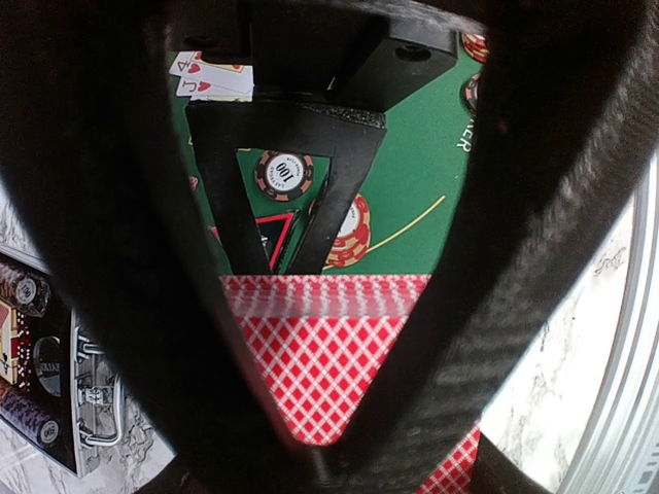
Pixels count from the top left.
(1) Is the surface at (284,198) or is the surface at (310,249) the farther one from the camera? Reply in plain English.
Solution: The surface at (284,198) is the more distant one.
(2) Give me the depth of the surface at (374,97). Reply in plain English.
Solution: That's 9.5 cm.
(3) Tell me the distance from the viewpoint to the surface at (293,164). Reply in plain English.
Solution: Close to 23.2 cm.
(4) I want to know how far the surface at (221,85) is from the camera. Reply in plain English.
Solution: That's 25.0 cm.
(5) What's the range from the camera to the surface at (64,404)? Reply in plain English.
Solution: The depth is 22.7 cm.
